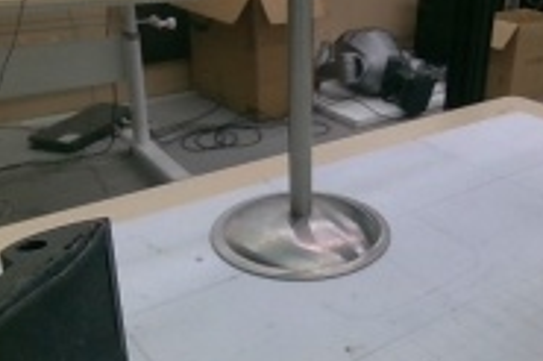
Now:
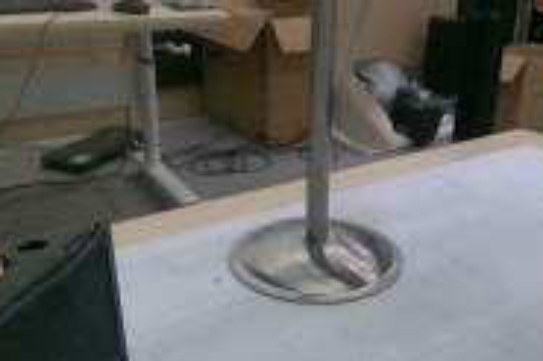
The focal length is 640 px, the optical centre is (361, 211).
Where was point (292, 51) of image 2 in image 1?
[280, 22]
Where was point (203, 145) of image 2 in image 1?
[193, 120]
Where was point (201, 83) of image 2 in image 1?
[188, 57]
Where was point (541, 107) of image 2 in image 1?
[534, 73]
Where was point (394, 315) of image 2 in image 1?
[382, 290]
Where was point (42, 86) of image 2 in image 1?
[25, 64]
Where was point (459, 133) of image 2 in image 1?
[451, 102]
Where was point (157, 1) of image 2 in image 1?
out of view
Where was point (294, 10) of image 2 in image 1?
out of view
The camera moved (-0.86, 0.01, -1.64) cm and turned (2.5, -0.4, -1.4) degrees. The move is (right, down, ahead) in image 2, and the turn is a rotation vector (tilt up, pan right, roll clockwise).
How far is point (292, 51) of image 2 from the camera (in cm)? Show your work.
In image 1: (280, 22)
Lens distortion: small
Corrected for the turn = (280, 22) rotated by (-2.5, 0.4, 1.4) degrees = (290, 50)
Disparity in x = 290 - 292 = -2 px, too small to triangulate
Estimated depth ≈ 248.6 cm
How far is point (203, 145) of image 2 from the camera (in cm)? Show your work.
In image 1: (193, 120)
Lens distortion: small
Corrected for the turn = (193, 120) rotated by (-2.5, 0.4, 1.4) degrees = (201, 144)
Disparity in x = 201 - 203 = -2 px, too small to triangulate
Estimated depth ≈ 262.5 cm
